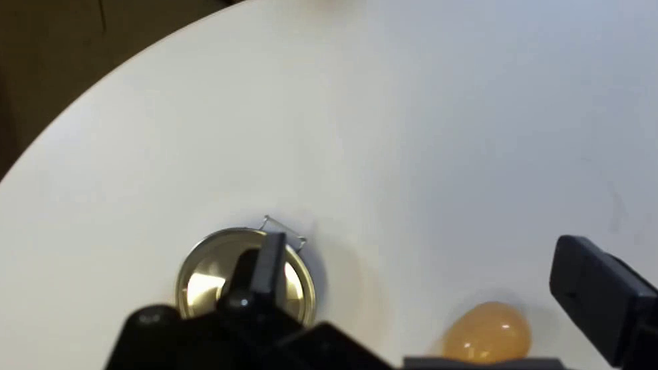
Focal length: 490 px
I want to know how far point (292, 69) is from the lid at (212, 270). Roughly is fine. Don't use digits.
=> Fifteen centimetres.
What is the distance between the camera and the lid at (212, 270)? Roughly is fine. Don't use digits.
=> Thirty-three centimetres.
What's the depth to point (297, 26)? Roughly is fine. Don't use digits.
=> Thirty-five centimetres.
